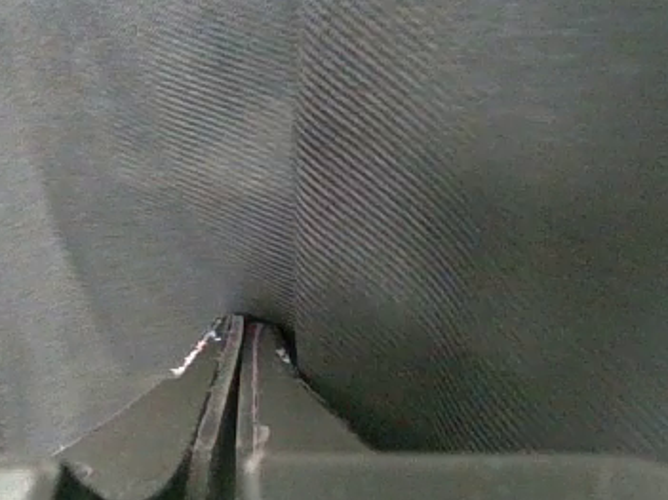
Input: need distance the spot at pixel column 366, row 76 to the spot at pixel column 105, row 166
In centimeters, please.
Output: 7.0
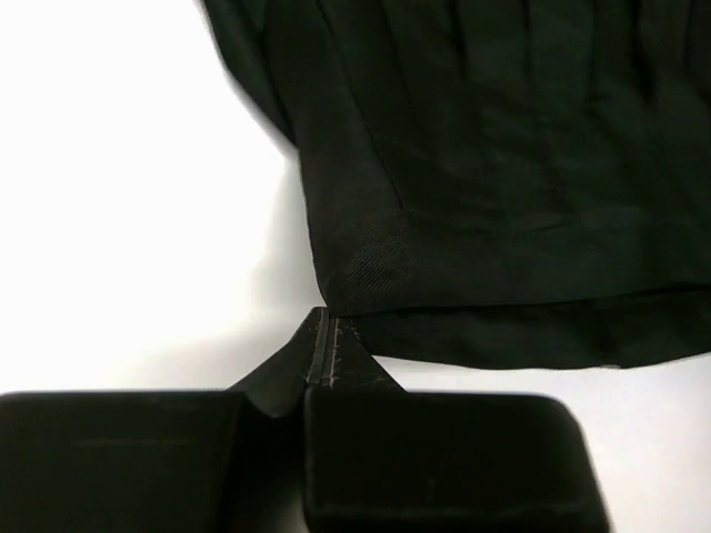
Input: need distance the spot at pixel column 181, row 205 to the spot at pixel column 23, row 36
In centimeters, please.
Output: 12.3
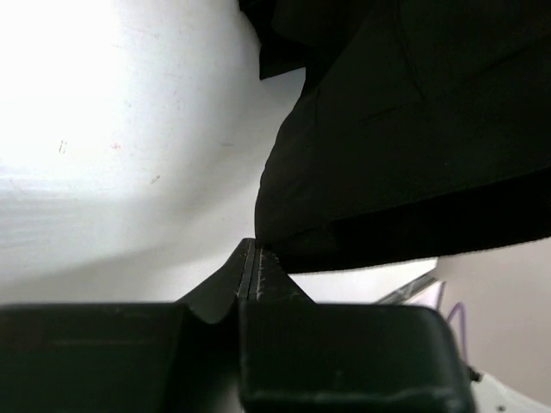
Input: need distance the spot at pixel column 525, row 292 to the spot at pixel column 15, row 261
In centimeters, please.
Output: 74.4
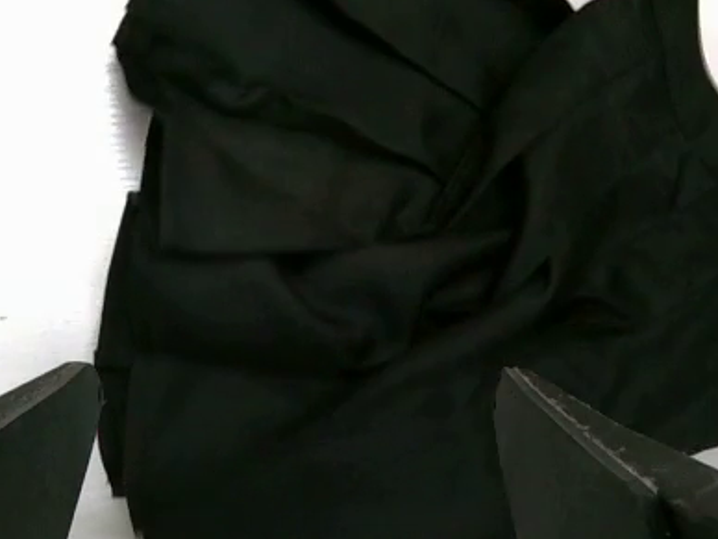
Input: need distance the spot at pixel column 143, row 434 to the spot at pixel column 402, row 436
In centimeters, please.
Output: 12.4
